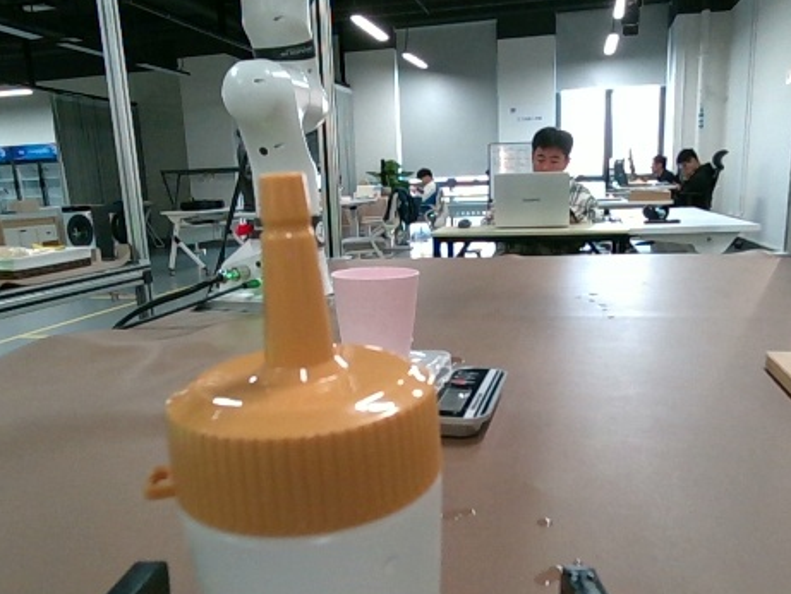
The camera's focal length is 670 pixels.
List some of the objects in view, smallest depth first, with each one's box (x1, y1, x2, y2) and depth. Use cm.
- black and silver device: [438, 367, 506, 438]; 54.7 cm
- pink plastic cup: [331, 266, 419, 357]; 54.9 cm
- silver laptop: [492, 172, 570, 228]; 271.3 cm

